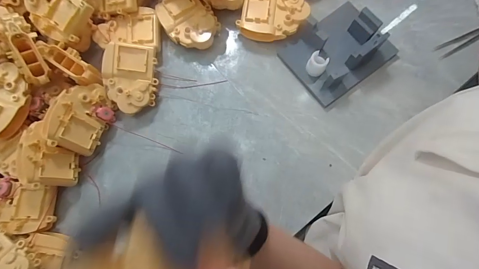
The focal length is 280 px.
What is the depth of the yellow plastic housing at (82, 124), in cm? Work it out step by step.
Edge pixels: (98, 84), (67, 149)
Physical size ≈ 9.9 cm
Size in the image = √((98 − 67)² + (149 − 84)²) = 72 px
Depth = focal length × physical size / size in the image = 280 × 9.9 / 72 = 38.5 cm
